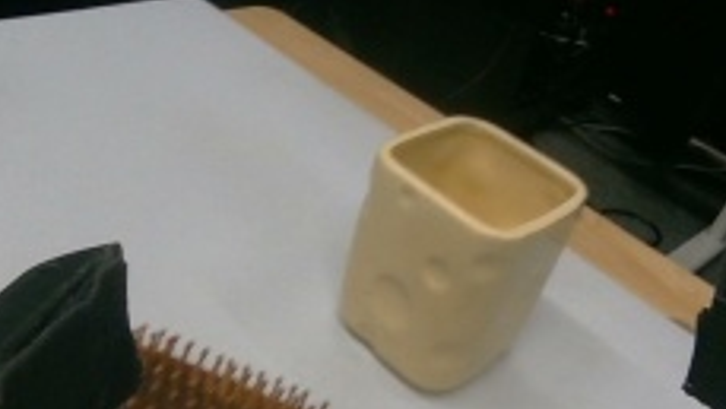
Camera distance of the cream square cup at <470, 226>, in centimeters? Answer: 29 cm.
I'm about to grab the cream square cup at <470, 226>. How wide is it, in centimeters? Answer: 10 cm, roughly.
